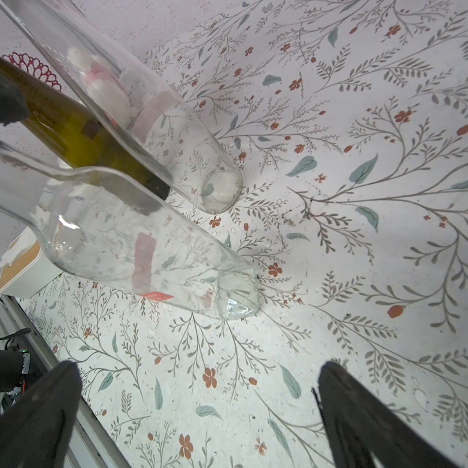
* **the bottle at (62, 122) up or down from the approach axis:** up
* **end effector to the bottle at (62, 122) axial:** 0.274 m
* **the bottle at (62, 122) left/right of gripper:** left
